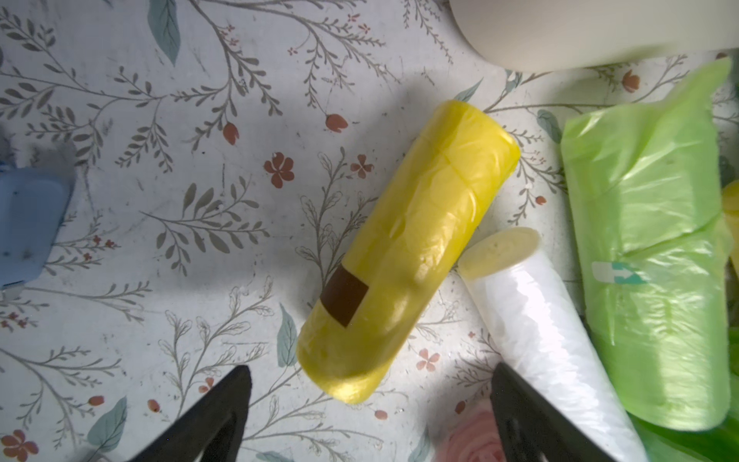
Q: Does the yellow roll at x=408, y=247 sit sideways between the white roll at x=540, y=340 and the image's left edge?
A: yes
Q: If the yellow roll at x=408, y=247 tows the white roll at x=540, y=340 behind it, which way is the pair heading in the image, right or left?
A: left
